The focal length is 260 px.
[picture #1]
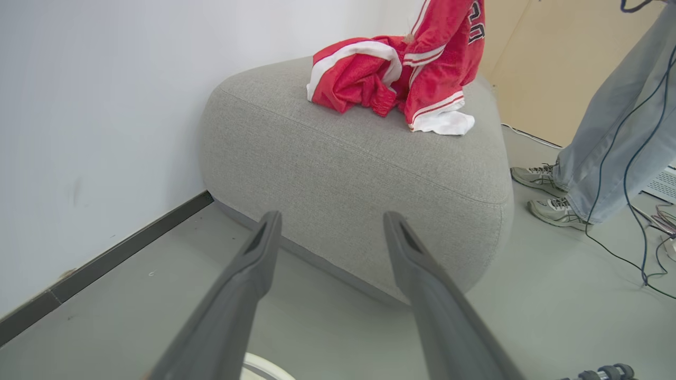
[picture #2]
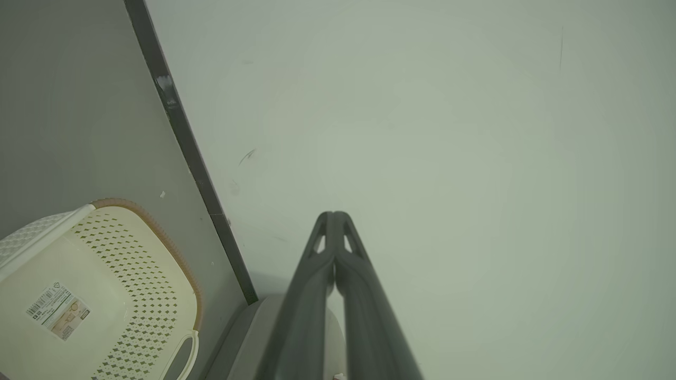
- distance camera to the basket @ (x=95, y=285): 400 mm
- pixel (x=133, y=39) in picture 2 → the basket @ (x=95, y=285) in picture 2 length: 469 mm
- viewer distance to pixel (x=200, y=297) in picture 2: 457 mm
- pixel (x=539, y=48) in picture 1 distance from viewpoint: 1483 mm
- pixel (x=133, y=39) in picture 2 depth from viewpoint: 498 mm
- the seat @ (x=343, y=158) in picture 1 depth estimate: 369 mm
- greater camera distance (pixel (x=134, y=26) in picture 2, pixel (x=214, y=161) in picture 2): Pixel (x=214, y=161) in picture 2
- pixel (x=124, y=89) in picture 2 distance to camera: 477 mm
